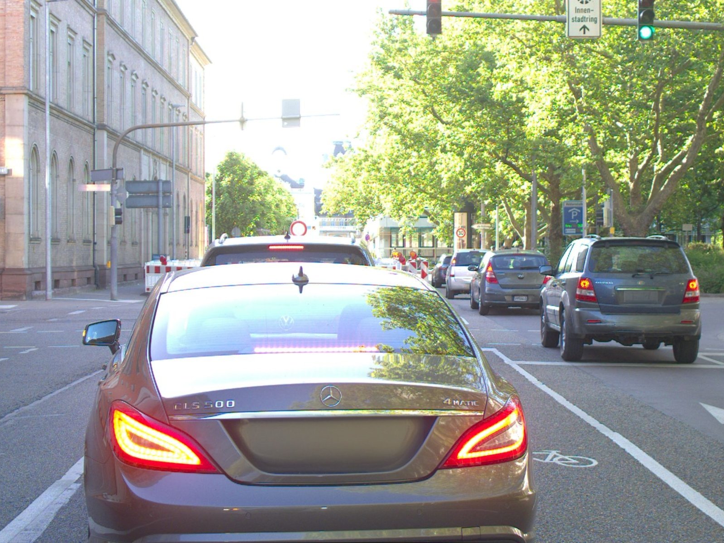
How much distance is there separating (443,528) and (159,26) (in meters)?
65.1

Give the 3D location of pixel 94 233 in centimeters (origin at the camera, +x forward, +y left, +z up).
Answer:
(5371, 927, 131)

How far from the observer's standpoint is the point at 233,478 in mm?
5629

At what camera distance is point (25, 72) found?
145 feet

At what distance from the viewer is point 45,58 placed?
46.5m

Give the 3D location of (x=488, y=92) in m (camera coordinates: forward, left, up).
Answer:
(64.93, -5.32, 7.46)

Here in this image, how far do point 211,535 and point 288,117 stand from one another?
4266 cm

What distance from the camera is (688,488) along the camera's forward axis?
33.1 feet

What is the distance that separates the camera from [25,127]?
145ft

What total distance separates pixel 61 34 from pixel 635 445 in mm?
35207

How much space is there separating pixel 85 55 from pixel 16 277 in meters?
11.3

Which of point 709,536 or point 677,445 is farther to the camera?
point 677,445

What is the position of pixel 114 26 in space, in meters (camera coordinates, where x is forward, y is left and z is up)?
(56.64, 9.05, 8.88)

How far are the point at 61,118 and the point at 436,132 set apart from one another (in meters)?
29.9

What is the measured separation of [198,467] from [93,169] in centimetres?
4919

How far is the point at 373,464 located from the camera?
19.0 feet

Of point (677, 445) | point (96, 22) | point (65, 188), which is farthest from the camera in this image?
point (96, 22)

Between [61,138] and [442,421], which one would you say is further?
[61,138]

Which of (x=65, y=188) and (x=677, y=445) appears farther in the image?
(x=65, y=188)

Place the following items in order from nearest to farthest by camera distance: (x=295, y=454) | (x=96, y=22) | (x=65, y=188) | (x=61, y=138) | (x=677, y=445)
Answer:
(x=295, y=454)
(x=677, y=445)
(x=61, y=138)
(x=65, y=188)
(x=96, y=22)

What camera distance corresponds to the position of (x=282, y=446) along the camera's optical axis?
5.71 meters

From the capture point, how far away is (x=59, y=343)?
1008 inches

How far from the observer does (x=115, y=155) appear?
56.7m
